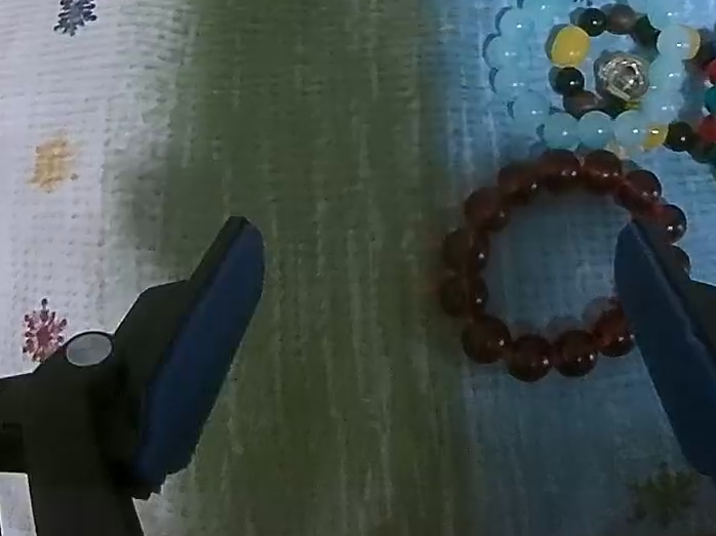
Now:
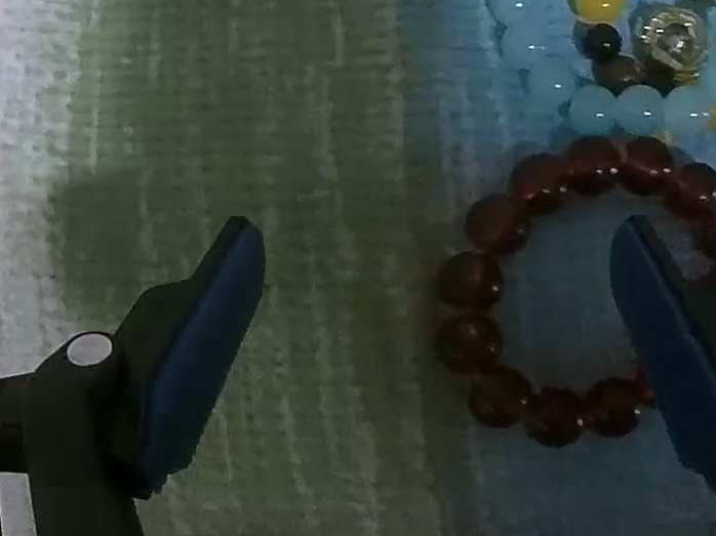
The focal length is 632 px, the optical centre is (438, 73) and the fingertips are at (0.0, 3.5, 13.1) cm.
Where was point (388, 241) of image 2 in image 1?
[406, 220]
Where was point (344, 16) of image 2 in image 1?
[378, 63]
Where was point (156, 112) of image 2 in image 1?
[238, 129]
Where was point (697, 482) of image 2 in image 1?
[662, 438]
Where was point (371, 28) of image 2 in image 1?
[398, 71]
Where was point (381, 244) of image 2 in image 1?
[401, 222]
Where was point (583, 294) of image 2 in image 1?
[553, 265]
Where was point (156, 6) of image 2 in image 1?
[238, 53]
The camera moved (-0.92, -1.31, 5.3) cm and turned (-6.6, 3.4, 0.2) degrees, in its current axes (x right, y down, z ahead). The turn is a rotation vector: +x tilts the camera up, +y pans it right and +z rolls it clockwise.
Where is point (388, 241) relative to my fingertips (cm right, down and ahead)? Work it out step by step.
Same point in image 1: (406, 220)
Lens distortion: small
With the camera's turn undone = (406, 220) rotated by (6.6, -3.4, -0.2) degrees = (370, 146)
Parallax in y = 146 - 241 = -95 px
Pixels from centre = 146 - 73 = 73 px
Depth = (focal length × move down - pixels from centre × move ahead) / parallax = (632 × (-1.31) - 73 × 5.3) / (-95) = (-827.92 - 386.9) / (-95) = -1214.82 / (-95) = 12.8 cm
Right of the camera = (x - centre x) × depth / focal length = (388 - 438) × 12.8 / 632 = -1.0 cm
Down from the camera = (y - centre y) × depth / focal length = (241 - 73) × 12.8 / 632 = 3.4 cm
From the fingertips = (right, down, depth) - fingertips = (-1.0, 3.4, 12.8) - (0.0, 3.5, 13.1) = (-1.0, -0.1, -0.3) cm
Between the fingers? yes
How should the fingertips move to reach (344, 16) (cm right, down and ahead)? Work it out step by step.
Same point in image 1: (378, 63)
Lens distortion: small
With the camera's turn undone = (378, 63) rotated by (6.6, -3.4, -0.2) degrees = (339, -10)
Parallax in y = -10 - 16 = -26 px
Pixels from centre = -10 - 73 = -83 px
Depth = (focal length × move down - pixels from centre × move ahead) / parallax = (632 × (-1.31) - (-83) × 5.3) / (-26) = (-827.92 - (-439.9)) / (-26) = -388.02 / (-26) = 14.9 cm
Right of the camera = (x - centre x) × depth / focal length = (344 - 438) × 14.9 / 632 = -2.2 cm
Down from the camera = (y - centre y) × depth / focal length = (16 - 73) × 14.9 / 632 = -1.3 cm
From the fingertips = (right, down, depth) - fingertips = (-2.2, -1.3, 14.9) - (0.0, 3.5, 13.1) = (-2.2, -4.8, 1.8) cm
Between the fingers? no
